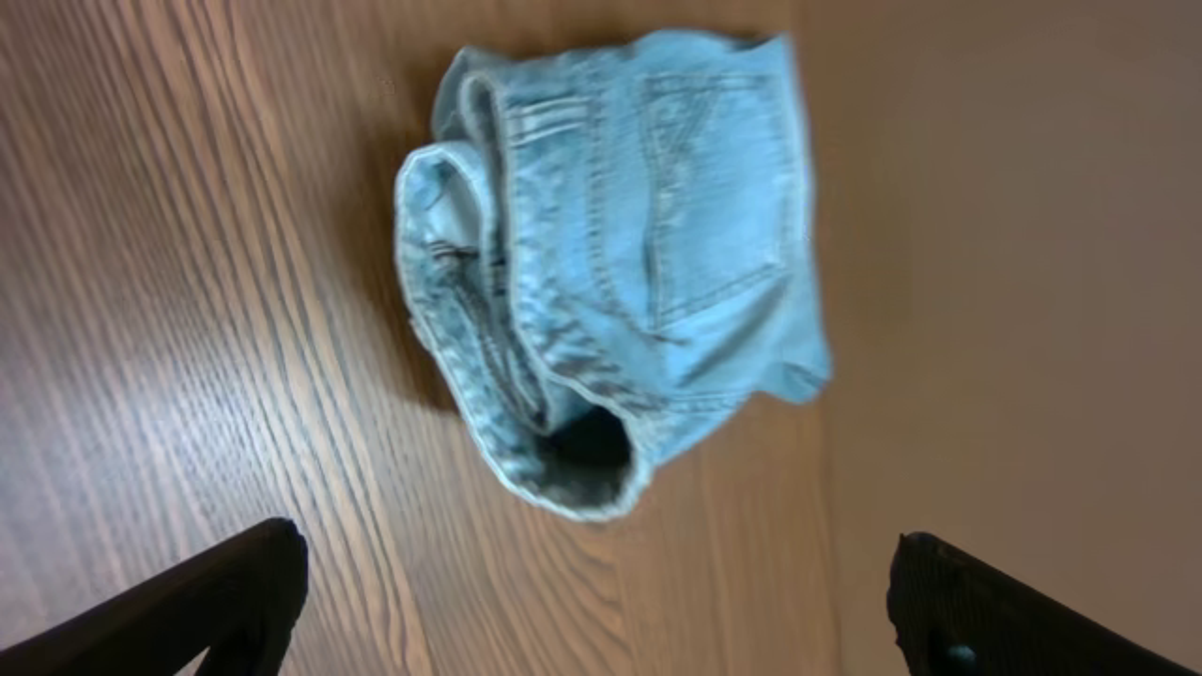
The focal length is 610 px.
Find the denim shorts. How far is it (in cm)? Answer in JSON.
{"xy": [607, 186], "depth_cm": 28.2}
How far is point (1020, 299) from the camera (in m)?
0.380
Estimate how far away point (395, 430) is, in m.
0.282
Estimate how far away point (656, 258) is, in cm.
31.7
